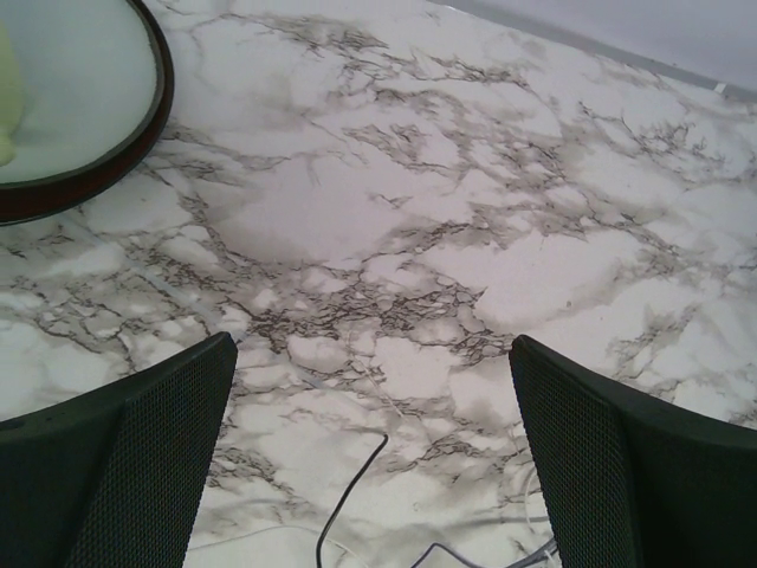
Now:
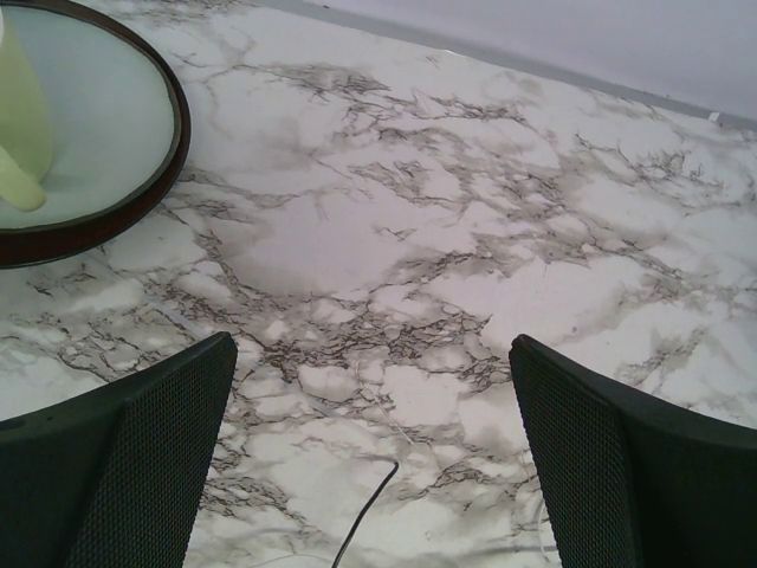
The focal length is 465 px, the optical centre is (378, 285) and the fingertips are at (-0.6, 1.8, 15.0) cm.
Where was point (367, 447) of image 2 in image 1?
[356, 419]
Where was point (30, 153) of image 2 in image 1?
out of view
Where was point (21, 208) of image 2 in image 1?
out of view
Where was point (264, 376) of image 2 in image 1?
[252, 346]
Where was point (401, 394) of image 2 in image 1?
[392, 366]
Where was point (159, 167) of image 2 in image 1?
[140, 124]
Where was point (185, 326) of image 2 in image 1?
[169, 292]
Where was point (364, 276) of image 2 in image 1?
[357, 244]
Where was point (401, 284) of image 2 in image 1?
[395, 254]
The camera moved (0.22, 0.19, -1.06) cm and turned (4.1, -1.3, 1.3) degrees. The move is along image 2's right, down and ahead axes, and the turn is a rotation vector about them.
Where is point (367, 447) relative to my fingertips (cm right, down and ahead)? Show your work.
Same point in image 1: (356, 419)
Lens distortion: small
With the camera's turn undone = (356, 419) rotated by (-4.1, 1.3, -1.3) degrees = (370, 456)
Disparity in y = 456 - 447 = 9 px, too small to triangulate
Depth: about 29.8 cm
Right of the camera = (x - centre x) * depth / focal length = (367 - 378) * 29.8 / 465 = -0.7 cm
Down from the camera = (y - centre y) * depth / focal length = (447 - 285) * 29.8 / 465 = 10.4 cm
Offset = (right, down, depth) - fingertips = (-0.7, 10.4, 29.8) - (-0.6, 1.8, 15.0) = (-0.1, 8.6, 14.8) cm
Between the fingers? no
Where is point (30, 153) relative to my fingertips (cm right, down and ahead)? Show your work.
Same point in image 1: out of view, so can't triangulate
Depth: about 25.5 cm
Right of the camera: about -19.4 cm
Down from the camera: about -7.4 cm
Offset = (right, down, depth) - fingertips = (-19.4, -7.4, 25.5) - (-0.6, 1.8, 15.0) = (-18.8, -9.2, 10.5) cm
Between the fingers? no
